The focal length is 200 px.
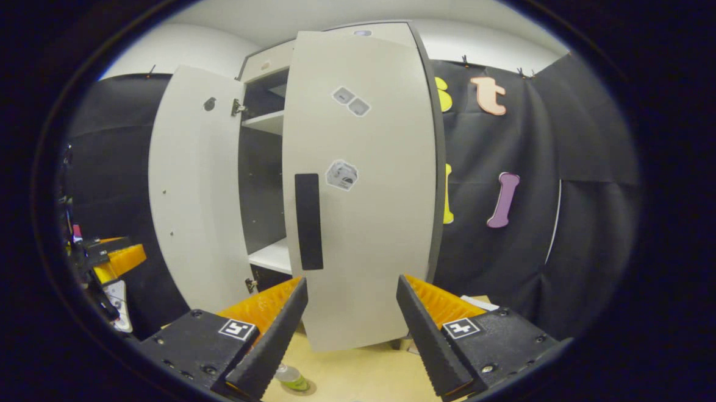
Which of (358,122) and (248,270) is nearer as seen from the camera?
(358,122)

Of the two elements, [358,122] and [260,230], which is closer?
[358,122]

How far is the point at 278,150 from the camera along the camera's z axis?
270 millimetres

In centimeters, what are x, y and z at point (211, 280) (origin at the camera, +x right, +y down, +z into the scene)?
(-15.6, 9.7, 14.7)

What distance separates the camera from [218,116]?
0.504 feet

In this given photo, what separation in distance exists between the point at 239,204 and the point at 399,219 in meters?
0.182

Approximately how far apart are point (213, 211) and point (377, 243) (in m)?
0.168

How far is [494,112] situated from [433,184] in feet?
1.109

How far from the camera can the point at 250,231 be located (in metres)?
0.217

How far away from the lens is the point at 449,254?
345 millimetres

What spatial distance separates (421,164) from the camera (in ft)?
0.425

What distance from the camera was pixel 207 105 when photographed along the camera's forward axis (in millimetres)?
134

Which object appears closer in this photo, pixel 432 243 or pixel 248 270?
pixel 432 243

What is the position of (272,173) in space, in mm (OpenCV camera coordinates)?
(-123, -45, 261)

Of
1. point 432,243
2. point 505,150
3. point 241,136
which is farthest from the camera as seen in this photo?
point 505,150

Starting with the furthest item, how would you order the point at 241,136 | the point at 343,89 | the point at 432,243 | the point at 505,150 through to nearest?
1. the point at 505,150
2. the point at 241,136
3. the point at 432,243
4. the point at 343,89

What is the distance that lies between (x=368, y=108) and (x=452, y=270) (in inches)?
14.99

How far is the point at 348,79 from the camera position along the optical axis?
0.113 metres

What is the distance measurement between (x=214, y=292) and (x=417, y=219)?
0.731ft

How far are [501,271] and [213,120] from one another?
0.573 metres

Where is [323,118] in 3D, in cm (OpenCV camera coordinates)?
(-2.2, -6.1, 11.5)

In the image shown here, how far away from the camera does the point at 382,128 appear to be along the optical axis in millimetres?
123

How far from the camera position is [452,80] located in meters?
0.307
